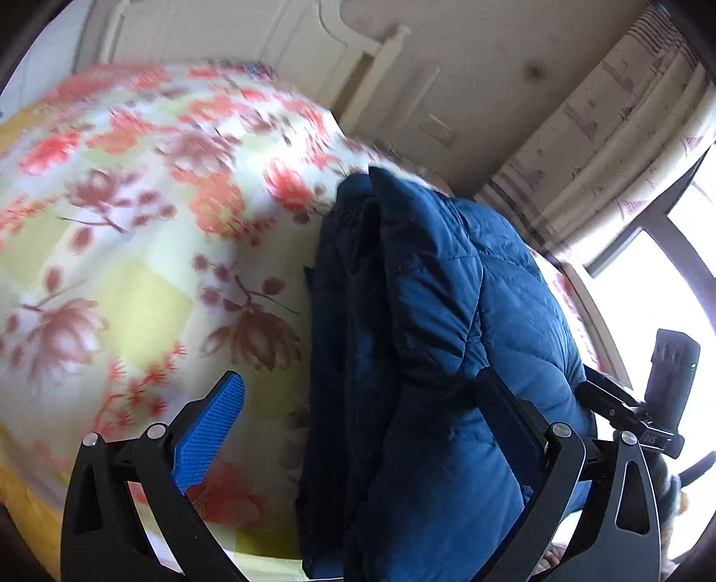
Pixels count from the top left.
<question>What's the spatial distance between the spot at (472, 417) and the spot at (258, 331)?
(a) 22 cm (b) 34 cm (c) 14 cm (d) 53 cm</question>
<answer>(c)</answer>
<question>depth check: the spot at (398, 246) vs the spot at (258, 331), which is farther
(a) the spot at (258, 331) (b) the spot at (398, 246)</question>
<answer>(a)</answer>
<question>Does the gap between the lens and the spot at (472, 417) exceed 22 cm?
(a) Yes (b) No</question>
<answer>(b)</answer>
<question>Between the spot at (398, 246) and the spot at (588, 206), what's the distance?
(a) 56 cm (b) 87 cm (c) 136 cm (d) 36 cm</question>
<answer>(b)</answer>
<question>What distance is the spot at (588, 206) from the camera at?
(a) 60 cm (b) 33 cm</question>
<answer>(a)</answer>
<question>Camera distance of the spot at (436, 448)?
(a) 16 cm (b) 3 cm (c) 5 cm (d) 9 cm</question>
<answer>(d)</answer>
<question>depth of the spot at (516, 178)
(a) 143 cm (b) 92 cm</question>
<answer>(b)</answer>
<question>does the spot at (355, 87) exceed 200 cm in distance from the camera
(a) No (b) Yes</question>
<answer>(a)</answer>
